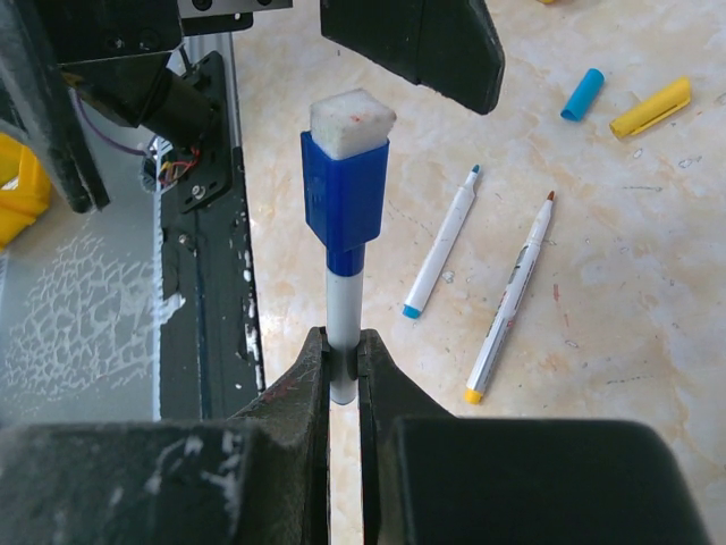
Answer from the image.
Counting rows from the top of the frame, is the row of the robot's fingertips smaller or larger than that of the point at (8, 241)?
The row number is larger for the robot's fingertips.
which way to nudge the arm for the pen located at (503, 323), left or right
Compared with the jaws, the pen located at (503, 323) is off to the right.
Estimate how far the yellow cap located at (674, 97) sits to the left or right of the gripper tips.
With respect to the gripper tips, the lateral displacement of the yellow cap located at (674, 97) is 175 mm to the right.
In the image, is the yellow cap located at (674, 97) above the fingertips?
Yes.
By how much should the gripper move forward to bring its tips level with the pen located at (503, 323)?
Ignoring sideways offset, the pen located at (503, 323) is ahead of the fingertips along the gripper's pointing direction by 64 mm.
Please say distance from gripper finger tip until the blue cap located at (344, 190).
From the fingertips, the distance to the blue cap located at (344, 190) comes to 78 mm.
